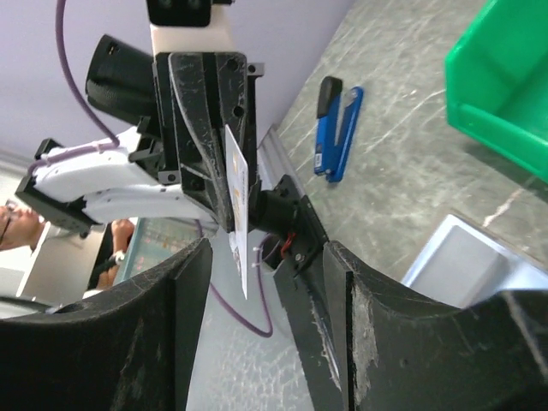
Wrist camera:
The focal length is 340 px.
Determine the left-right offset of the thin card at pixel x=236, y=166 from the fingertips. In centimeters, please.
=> 2.0 centimeters left.
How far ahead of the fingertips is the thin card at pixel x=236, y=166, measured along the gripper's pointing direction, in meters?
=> Roughly 0.043 meters.
